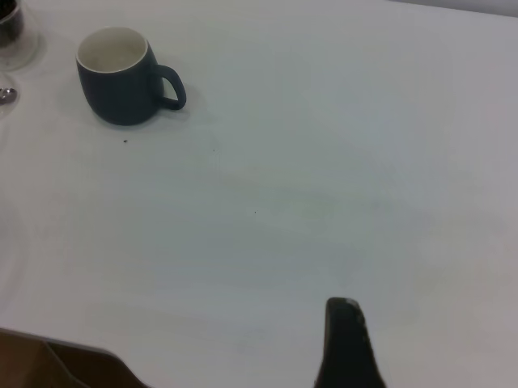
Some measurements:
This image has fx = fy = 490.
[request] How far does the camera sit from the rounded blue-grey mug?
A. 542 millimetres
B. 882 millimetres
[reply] A. 542 millimetres
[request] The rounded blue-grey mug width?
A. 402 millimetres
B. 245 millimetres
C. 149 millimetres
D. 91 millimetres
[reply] D. 91 millimetres
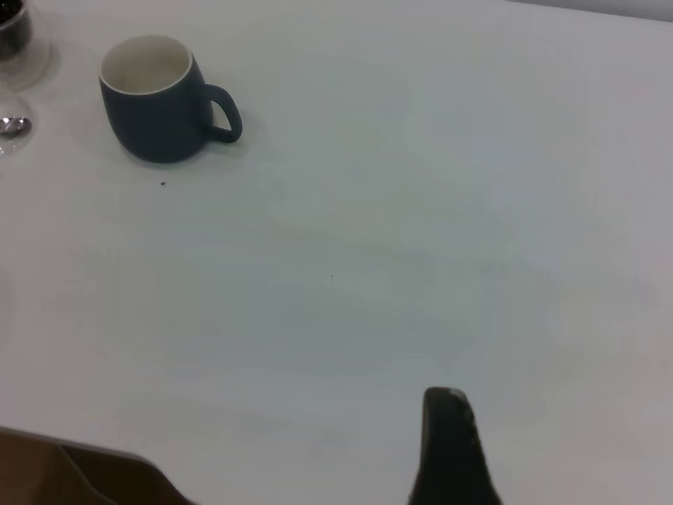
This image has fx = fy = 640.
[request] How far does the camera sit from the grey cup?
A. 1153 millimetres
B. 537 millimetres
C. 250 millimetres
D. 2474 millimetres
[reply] B. 537 millimetres
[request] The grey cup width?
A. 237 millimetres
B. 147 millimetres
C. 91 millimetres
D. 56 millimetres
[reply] C. 91 millimetres
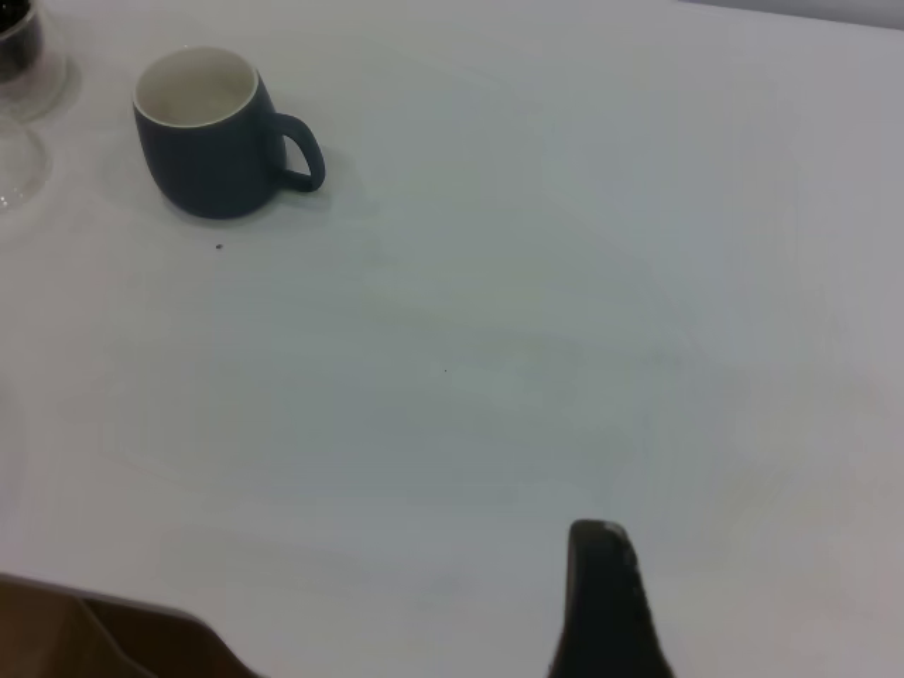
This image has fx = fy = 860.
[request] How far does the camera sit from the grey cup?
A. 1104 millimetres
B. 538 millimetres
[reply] B. 538 millimetres
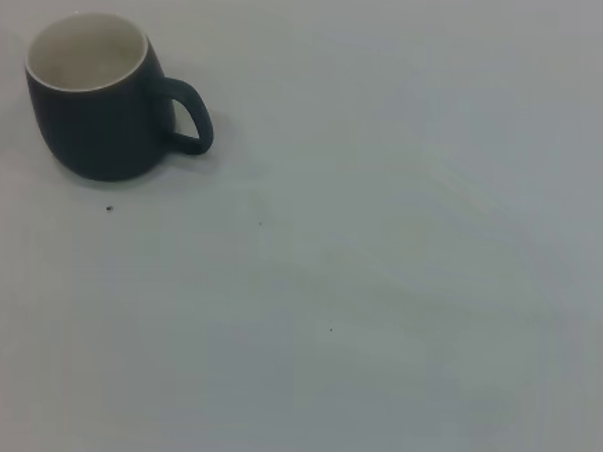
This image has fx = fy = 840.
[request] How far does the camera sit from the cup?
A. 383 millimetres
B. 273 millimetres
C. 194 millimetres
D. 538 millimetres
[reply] D. 538 millimetres
